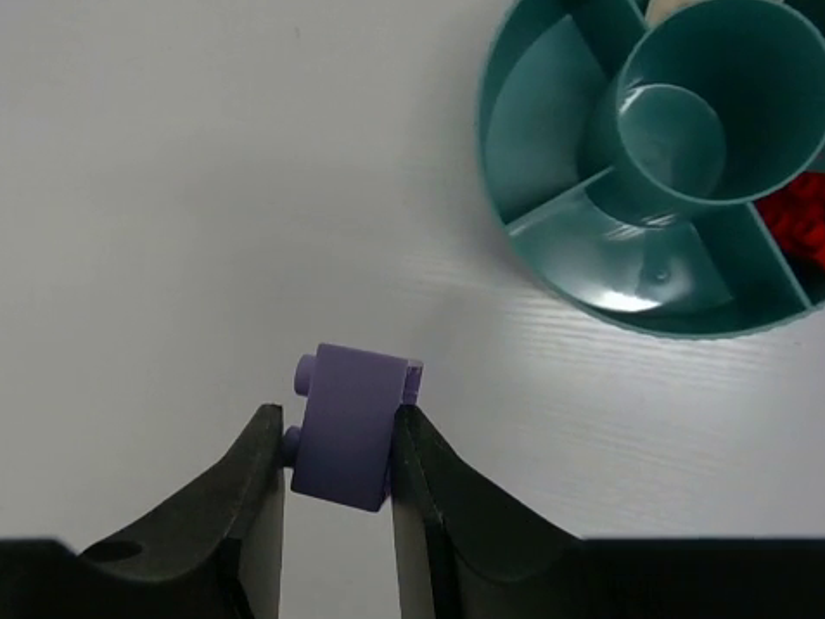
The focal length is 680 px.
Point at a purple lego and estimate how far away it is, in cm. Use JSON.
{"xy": [336, 453], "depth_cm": 13.8}
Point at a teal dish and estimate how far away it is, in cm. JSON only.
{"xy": [606, 182], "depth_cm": 25.2}
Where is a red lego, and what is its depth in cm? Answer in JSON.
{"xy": [820, 215], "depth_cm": 23.3}
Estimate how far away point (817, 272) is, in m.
0.23
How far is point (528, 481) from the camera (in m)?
0.34
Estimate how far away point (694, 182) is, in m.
0.29
